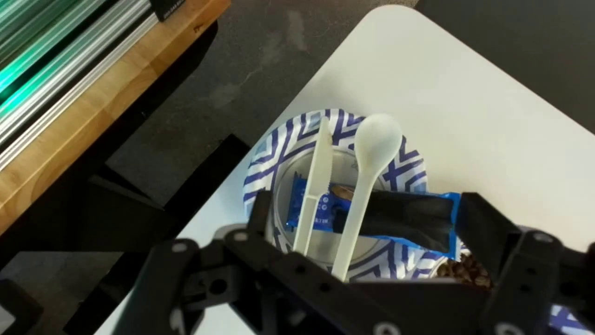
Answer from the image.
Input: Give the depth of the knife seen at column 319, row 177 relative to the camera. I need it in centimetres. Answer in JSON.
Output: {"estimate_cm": 25.9}
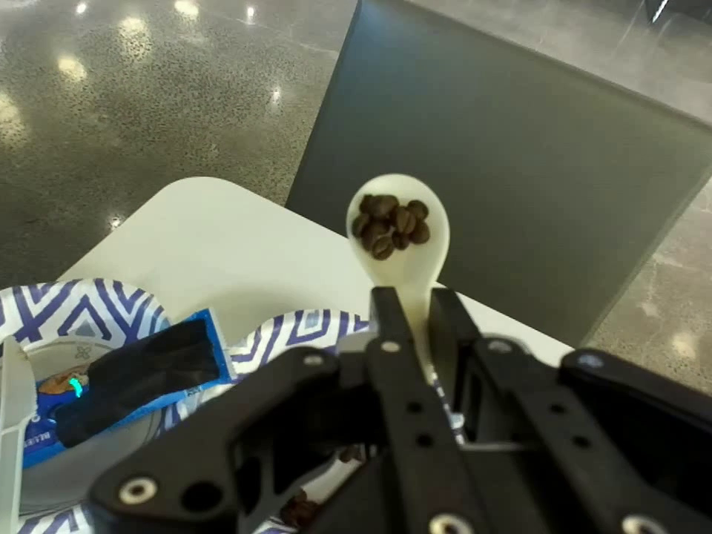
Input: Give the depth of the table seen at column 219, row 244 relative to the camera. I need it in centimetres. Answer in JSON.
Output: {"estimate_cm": 40.1}
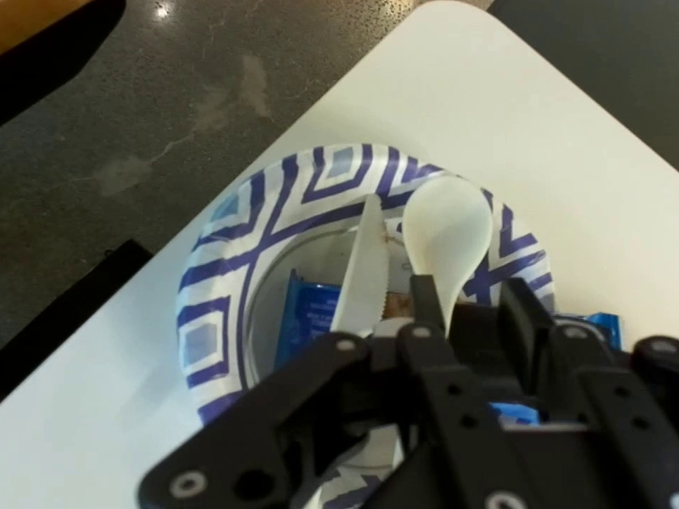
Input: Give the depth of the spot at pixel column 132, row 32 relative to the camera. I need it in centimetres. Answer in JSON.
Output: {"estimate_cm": 108.8}
